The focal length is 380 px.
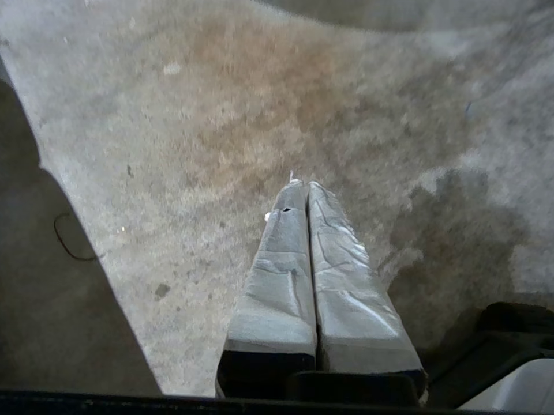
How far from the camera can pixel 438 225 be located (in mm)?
570

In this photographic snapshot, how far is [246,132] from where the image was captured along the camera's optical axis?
571 mm

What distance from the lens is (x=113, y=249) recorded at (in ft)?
1.86

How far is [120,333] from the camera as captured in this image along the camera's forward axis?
0.56 metres

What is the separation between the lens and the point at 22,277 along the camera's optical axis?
567 millimetres

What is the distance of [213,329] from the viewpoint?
56.5 cm

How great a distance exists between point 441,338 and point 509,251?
167mm

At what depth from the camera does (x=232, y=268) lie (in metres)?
0.57

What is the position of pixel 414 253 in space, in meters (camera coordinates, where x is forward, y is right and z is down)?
(0.570, 0.208, 0.071)

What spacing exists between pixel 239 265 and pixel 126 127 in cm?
27.6

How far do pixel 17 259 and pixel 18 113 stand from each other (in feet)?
0.75

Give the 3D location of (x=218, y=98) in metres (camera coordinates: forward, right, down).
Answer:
(0.572, -0.090, -0.167)

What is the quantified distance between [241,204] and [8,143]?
377 millimetres

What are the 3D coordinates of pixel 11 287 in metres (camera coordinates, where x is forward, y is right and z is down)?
(0.567, -0.414, 0.126)

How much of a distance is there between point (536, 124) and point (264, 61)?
1.391 ft

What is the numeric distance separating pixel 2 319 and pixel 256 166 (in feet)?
1.52

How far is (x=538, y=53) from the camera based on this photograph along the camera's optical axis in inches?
22.59

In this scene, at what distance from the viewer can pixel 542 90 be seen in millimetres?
573
